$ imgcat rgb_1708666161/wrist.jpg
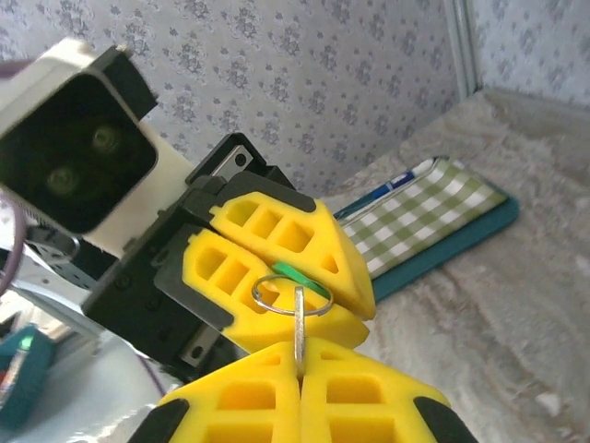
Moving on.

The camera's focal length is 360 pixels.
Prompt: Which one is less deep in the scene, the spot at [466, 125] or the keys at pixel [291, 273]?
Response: the keys at pixel [291, 273]

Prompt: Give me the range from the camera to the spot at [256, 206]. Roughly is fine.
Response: 0.13 m or so.

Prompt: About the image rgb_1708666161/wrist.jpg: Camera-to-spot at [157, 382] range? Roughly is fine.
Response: The camera is 0.61 m from the spot at [157, 382].

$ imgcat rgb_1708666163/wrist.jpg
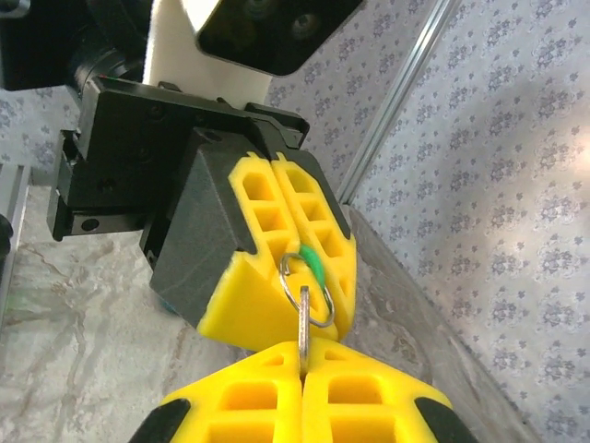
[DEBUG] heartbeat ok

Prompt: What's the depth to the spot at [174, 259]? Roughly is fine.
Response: It's about 0.12 m away.

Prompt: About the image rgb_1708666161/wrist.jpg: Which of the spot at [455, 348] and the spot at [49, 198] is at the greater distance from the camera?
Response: The more distant is the spot at [455, 348].

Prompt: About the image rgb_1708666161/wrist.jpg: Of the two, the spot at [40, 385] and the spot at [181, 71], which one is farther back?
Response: The spot at [40, 385] lies farther out.

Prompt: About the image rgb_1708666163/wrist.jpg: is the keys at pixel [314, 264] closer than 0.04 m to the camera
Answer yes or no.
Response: no

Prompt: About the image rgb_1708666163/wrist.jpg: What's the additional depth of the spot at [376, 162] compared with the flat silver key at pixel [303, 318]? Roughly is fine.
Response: My estimate is 0.87 m.

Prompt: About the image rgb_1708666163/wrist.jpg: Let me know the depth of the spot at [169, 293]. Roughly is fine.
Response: Depth: 0.12 m.

